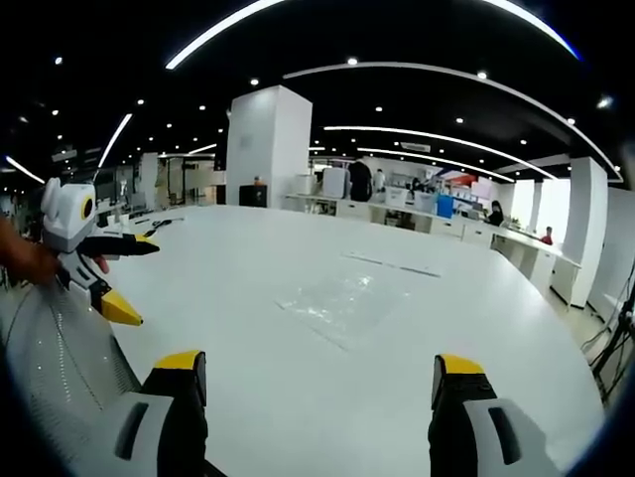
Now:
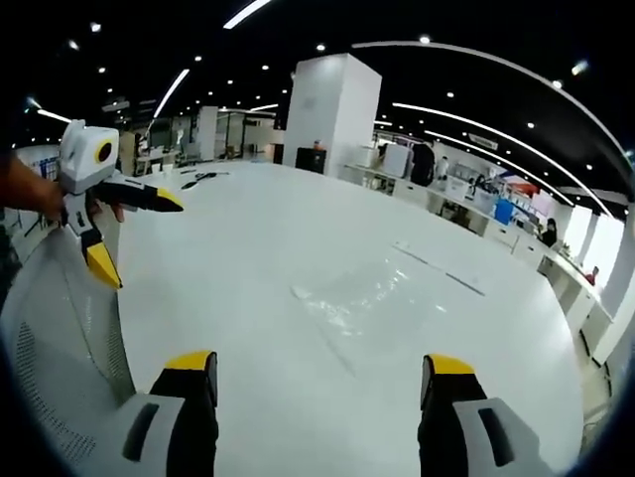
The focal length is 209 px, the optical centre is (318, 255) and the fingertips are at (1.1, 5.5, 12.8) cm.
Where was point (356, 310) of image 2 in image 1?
[334, 309]
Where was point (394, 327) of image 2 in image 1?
[370, 315]
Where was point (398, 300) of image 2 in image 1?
[367, 296]
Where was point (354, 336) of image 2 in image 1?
[341, 328]
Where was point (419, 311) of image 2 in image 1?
[389, 301]
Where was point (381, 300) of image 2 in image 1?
[353, 298]
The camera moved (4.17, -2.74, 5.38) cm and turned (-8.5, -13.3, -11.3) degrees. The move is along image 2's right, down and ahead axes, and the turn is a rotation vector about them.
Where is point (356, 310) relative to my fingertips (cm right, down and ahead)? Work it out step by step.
Match in image 1: (334, 309)
Lens distortion: small
With the camera's turn undone = (334, 309) rotated by (8.5, 13.3, 11.3) degrees = (375, 285)
Shift in y = 285 - 310 = -25 px
Pixels from centre = 285 - 255 = 30 px
Depth = (focal length · move down - pixels from centre · move ahead) / shift = (209 · (-2.74) - 30 · 5.38) / (-25) = (-572.66 - 161.4) / (-25) = -734.06 / (-25) = 29.4 cm
Right of the camera ≈ 5.6 cm
Down from the camera ≈ 8.0 cm
Offset = (right, down, depth) - fingertips = (5.6, 8.0, 29.4) - (1.1, 5.5, 12.8) = (4.5, 2.5, 16.6) cm
Would closing now pinch that exact spot? no
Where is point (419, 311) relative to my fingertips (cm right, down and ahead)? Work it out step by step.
Match in image 1: (389, 301)
Lens distortion: too large to triangulate
Estimated depth ≈ 31.2 cm
Right of the camera ≈ 16.8 cm
Down from the camera ≈ 9.4 cm
Offset = (right, down, depth) - fingertips = (16.8, 9.4, 31.2) - (1.1, 5.5, 12.8) = (15.7, 3.9, 18.4) cm
Would closing now pinch that exact spot? no
